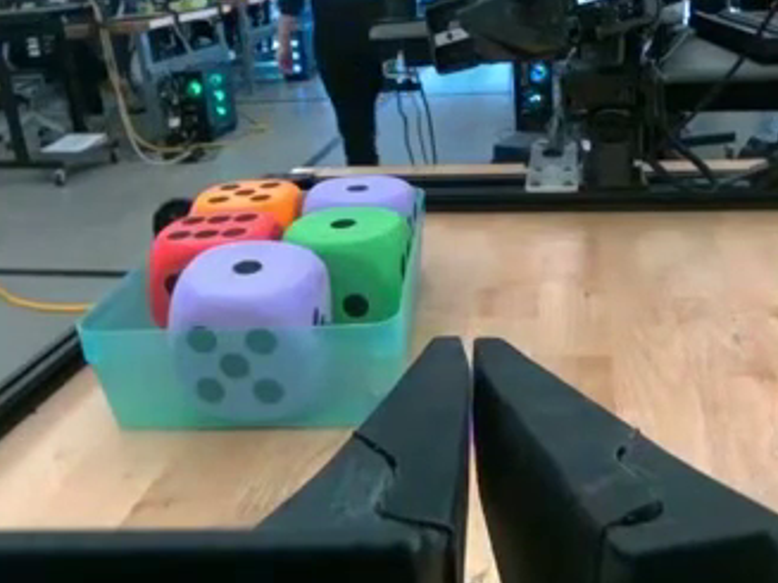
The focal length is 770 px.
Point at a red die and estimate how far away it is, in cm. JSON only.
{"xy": [201, 232], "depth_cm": 47.8}
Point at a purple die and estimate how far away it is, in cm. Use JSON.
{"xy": [253, 289], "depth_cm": 39.7}
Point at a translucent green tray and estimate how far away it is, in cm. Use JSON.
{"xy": [353, 365], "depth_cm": 40.2}
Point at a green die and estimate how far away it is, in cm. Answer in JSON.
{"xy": [353, 234], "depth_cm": 46.5}
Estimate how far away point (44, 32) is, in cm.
424.3
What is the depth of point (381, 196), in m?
0.538
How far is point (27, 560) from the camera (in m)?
0.036
